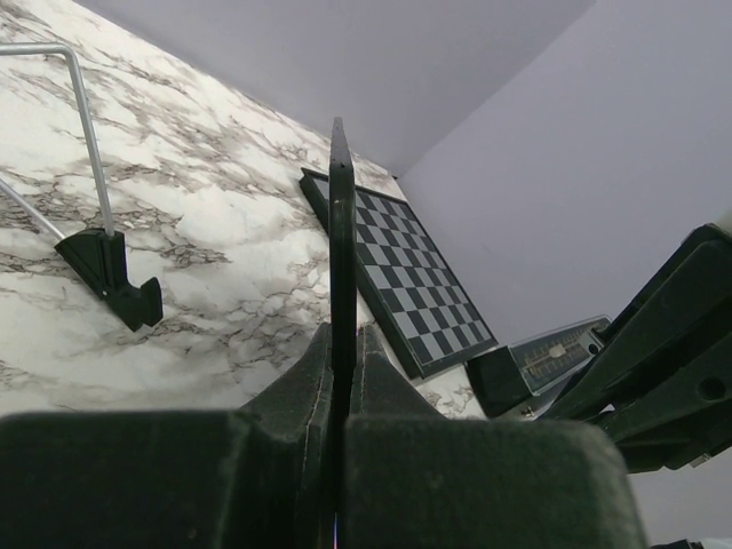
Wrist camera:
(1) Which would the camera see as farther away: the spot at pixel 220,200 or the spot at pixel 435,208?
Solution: the spot at pixel 435,208
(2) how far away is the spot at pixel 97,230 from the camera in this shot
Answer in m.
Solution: 0.290 m
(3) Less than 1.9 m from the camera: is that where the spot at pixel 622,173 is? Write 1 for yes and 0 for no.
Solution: 1
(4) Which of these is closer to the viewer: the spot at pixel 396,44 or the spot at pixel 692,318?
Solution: the spot at pixel 692,318
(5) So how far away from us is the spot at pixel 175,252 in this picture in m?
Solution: 0.365 m
